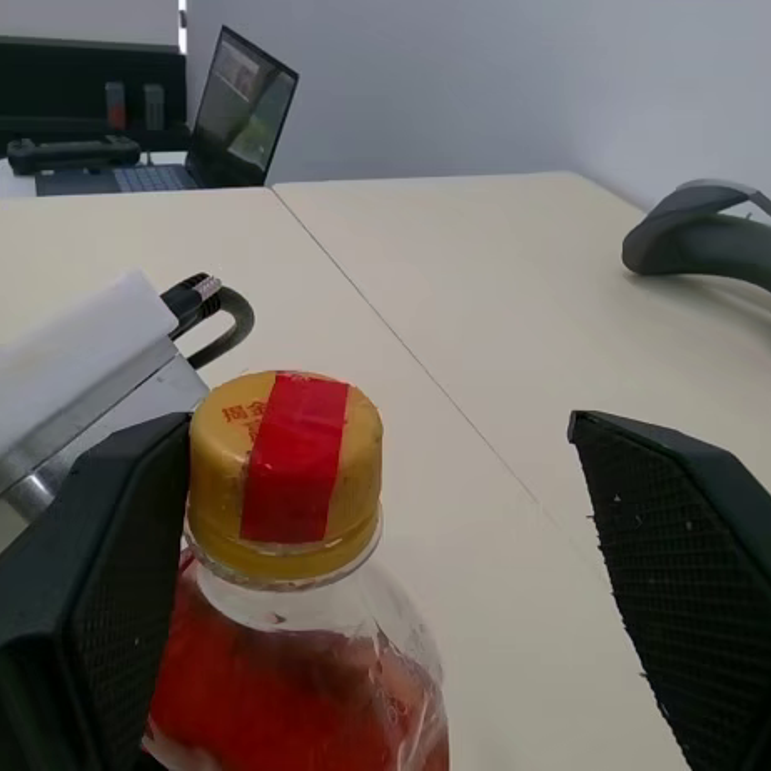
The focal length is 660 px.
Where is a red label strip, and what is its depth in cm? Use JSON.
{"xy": [292, 466], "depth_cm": 8.8}
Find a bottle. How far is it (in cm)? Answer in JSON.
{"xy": [301, 663], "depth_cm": 10.1}
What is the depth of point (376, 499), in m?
0.097
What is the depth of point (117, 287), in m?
0.107
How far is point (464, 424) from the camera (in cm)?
37.2
